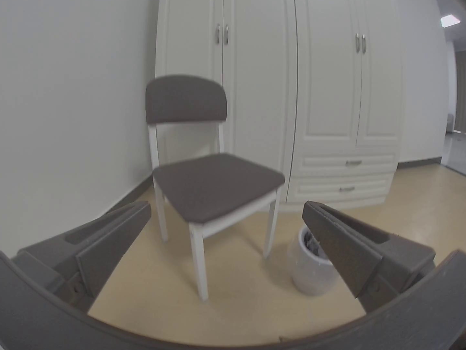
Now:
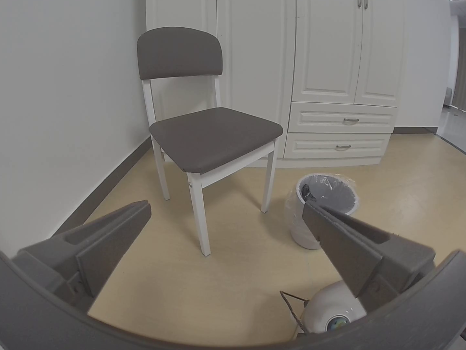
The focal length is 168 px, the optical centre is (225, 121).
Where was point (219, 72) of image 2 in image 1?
[223, 118]
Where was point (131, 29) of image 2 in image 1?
[140, 70]
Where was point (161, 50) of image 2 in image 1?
[169, 97]
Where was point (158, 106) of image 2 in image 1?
[162, 148]
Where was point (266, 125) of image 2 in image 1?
[268, 175]
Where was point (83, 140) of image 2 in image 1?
[86, 175]
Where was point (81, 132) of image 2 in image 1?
[85, 167]
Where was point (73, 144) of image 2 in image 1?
[76, 178]
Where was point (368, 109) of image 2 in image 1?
[370, 150]
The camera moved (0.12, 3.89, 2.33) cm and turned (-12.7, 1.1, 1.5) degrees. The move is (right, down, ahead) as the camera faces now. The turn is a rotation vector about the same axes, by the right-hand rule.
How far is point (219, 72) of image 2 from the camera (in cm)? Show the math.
Match in image 1: (223, 118)
Lens distortion: small
Corrected for the turn = (223, 118) rotated by (12.7, -1.1, -1.5) degrees = (219, 80)
Shift in y = 80 - 72 = 8 px, too small to triangulate
Estimated depth: about 78.6 cm
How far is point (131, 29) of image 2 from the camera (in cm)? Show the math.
Match in image 1: (140, 70)
Lens distortion: too large to triangulate
Estimated depth: about 95.9 cm
